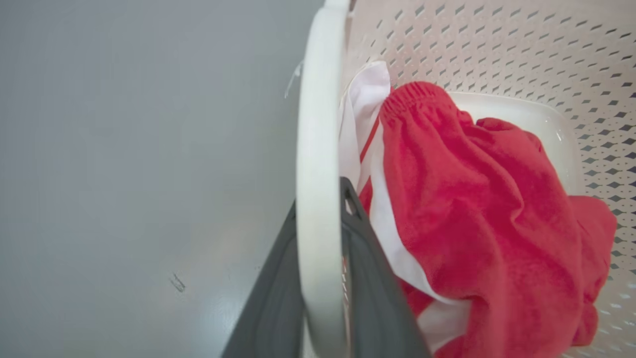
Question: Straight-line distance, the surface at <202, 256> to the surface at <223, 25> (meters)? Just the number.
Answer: 0.208

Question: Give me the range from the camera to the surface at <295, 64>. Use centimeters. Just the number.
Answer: 22.6

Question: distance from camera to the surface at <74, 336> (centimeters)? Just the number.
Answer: 18.3

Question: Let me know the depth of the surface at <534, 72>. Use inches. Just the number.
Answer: 7.6

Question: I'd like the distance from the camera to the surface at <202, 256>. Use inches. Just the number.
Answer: 7.9

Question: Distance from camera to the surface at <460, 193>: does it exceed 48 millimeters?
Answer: yes

